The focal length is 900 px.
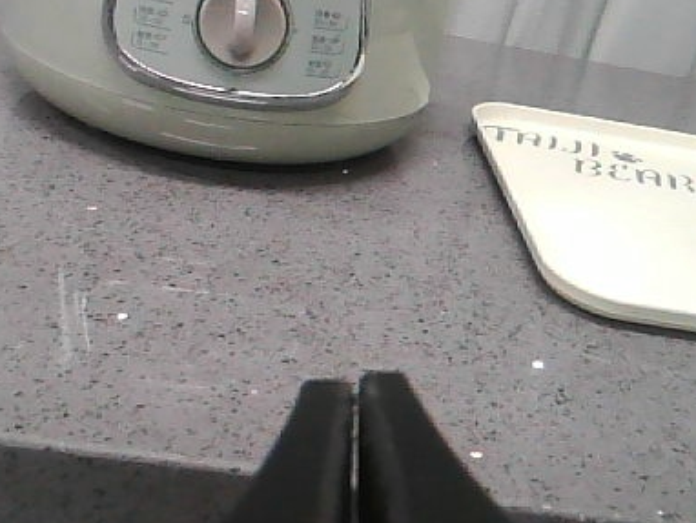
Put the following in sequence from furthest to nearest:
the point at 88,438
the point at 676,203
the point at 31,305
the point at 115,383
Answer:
the point at 676,203, the point at 31,305, the point at 115,383, the point at 88,438

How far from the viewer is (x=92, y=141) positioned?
463 millimetres

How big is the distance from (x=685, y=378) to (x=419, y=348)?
0.112m

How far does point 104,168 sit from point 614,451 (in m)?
0.268

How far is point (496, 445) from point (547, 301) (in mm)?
113

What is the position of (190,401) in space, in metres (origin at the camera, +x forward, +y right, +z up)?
(0.297, -0.051, -0.046)

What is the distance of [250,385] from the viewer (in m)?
0.310

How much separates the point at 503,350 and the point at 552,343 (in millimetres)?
26

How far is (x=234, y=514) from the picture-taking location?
84 mm

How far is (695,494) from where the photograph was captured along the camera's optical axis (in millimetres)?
306

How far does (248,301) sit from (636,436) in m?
0.153

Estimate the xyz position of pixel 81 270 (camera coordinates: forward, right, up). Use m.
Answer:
(0.353, -0.104, -0.003)

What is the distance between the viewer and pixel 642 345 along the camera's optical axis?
387 millimetres

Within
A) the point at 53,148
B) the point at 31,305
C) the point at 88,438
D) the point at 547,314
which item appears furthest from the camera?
the point at 53,148

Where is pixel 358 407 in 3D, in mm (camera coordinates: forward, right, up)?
(108, 1, -17)

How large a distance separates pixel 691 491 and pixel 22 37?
363 mm

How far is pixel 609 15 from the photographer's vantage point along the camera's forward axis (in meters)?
0.862

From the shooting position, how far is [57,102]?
0.453 meters

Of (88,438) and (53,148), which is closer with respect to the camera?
(88,438)

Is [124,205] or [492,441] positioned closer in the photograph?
[492,441]

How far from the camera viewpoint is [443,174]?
521mm

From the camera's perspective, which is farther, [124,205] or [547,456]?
[124,205]

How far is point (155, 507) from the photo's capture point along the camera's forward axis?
0.278 m
